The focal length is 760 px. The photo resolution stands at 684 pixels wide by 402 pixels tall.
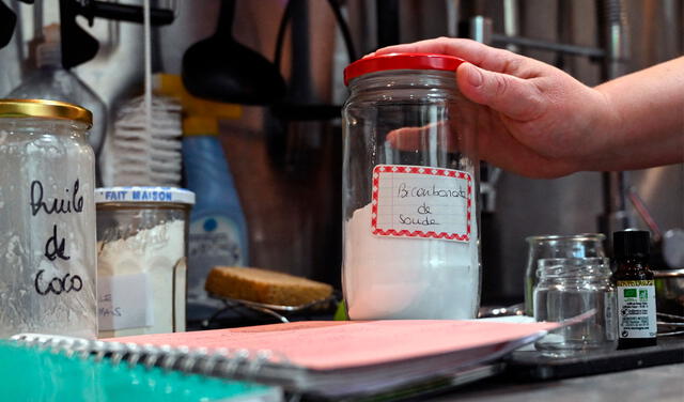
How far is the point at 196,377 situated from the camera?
38 cm

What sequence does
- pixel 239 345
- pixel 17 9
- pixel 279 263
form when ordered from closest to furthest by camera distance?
pixel 239 345 < pixel 17 9 < pixel 279 263

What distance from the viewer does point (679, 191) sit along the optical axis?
1.64m

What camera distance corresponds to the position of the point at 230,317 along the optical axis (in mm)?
1064

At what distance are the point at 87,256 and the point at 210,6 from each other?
2.24ft

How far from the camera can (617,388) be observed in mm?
425

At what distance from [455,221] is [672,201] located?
121cm

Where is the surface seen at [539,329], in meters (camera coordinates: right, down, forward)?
(0.12, 0.08, 0.45)

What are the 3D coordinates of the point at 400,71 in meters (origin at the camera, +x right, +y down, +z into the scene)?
(0.05, -0.11, 0.62)

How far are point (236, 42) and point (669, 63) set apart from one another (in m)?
0.63

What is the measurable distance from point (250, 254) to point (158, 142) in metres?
0.23

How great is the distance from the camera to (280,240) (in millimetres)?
1212

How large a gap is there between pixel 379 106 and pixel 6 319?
34cm

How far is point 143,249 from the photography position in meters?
0.72

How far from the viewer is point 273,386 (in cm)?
35

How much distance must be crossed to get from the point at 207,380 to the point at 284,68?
3.01 feet

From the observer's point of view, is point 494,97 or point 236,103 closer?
point 494,97

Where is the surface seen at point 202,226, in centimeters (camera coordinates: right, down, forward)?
(-21, 4, 111)

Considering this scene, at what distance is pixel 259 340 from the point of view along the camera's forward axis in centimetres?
47

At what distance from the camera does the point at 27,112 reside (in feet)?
1.79

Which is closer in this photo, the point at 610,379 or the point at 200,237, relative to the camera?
the point at 610,379

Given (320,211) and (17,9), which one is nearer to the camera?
(17,9)

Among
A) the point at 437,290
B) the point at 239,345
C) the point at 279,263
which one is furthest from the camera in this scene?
the point at 279,263
